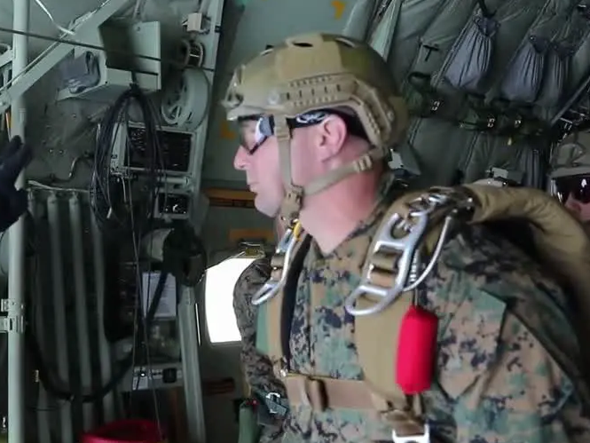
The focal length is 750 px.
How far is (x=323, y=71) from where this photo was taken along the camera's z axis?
166 centimetres

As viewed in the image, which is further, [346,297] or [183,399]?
[183,399]

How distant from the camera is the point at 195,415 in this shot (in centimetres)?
416

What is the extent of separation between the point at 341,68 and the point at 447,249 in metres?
0.48

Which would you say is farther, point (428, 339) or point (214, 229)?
point (214, 229)

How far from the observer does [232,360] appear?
15.7ft

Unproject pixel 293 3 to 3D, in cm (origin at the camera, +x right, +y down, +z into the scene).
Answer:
(-2, -131, 458)

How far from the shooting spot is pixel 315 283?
5.57 ft

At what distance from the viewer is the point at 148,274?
421cm

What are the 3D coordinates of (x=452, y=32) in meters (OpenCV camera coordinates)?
(1.11, -1.34, 5.56)

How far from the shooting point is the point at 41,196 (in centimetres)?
404

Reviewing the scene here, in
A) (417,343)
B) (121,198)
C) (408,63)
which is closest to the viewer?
(417,343)

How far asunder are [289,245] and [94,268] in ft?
8.26

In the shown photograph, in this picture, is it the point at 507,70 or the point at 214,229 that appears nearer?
the point at 214,229

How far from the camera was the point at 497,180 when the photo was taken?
228 cm

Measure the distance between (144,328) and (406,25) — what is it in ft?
8.97

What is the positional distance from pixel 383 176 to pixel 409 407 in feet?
1.79

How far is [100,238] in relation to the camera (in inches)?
165

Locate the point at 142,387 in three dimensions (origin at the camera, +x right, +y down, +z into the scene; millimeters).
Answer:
(-867, 944, 4187)

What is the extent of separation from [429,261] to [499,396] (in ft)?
0.87

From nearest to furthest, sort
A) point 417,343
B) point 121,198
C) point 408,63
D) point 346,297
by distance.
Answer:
point 417,343
point 346,297
point 121,198
point 408,63

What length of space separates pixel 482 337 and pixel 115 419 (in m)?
3.19

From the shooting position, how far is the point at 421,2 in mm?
5169
